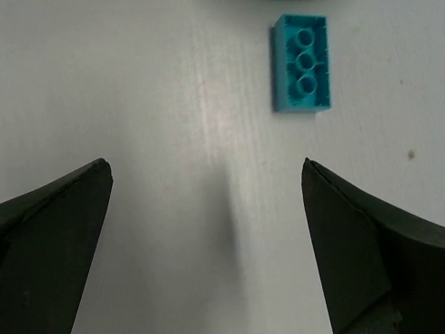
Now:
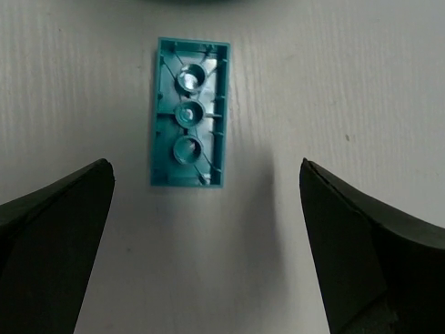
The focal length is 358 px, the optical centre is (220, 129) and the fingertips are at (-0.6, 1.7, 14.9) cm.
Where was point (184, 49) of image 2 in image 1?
[293, 23]
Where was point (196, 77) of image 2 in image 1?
[305, 39]
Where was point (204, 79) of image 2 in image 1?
[311, 40]
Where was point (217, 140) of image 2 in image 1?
[324, 78]
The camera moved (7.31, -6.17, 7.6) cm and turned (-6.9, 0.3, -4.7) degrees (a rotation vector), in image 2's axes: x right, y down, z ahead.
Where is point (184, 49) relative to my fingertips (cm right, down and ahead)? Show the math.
Same point in image 1: (293, 23)
Lens distortion: small
Corrected for the turn = (293, 23) rotated by (6.9, -0.3, 4.7) degrees = (305, -19)
Parallax in x = 305 − 184 = 121 px
Pixels from centre = 305 − 220 = 85 px
Depth = (focal length × move right − pixels from centre × move ahead) / parallax = (358 × 7.31 − 85 × 7.6) / 121 = (2616.98 − 646) / 121 = 1970.98 / 121 = 16.3 cm
Right of the camera = (x − centre x) × depth / focal length = (184 − 220) × 16.3 / 358 = -1.6 cm
Down from the camera = (y − centre y) × depth / focal length = (49 − 129) × 16.3 / 358 = -3.6 cm
From the fingertips = (right, down, depth) − fingertips = (-1.6, -3.6, 16.3) − (-0.6, 1.7, 14.9) = (-1.0, -5.3, 1.4) cm
Between the fingers? no
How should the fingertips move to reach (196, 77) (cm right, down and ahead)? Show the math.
Same point in image 1: (305, 39)
Lens distortion: small
Corrected for the turn = (305, 39) rotated by (6.9, -0.3, 4.7) degrees = (315, -1)
Parallax in x = 315 − 196 = 119 px
Pixels from centre = 315 − 220 = 95 px
Depth = (focal length × move right − pixels from centre × move ahead) / parallax = (358 × 7.31 − 95 × 7.6) / 119 = (2616.98 − 722) / 119 = 1894.98 / 119 = 15.9 cm
Right of the camera = (x − centre x) × depth / focal length = (196 − 220) × 15.9 / 358 = -1.1 cm
Down from the camera = (y − centre y) × depth / focal length = (77 − 129) × 15.9 / 358 = -2.3 cm
From the fingertips = (right, down, depth) − fingertips = (-1.1, -2.3, 15.9) − (-0.6, 1.7, 14.9) = (-0.5, -4.0, 1.0) cm
Between the fingers? no
